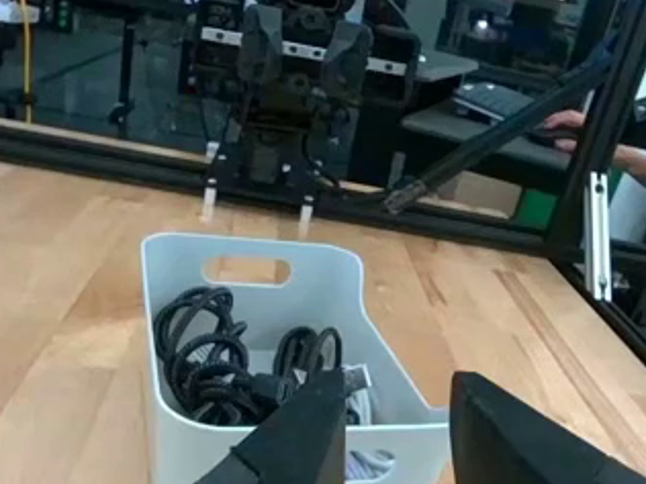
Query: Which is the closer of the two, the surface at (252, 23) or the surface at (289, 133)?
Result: The surface at (252, 23)
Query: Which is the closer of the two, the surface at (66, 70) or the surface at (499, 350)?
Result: The surface at (499, 350)
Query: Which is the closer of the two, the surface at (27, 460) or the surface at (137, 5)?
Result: The surface at (27, 460)
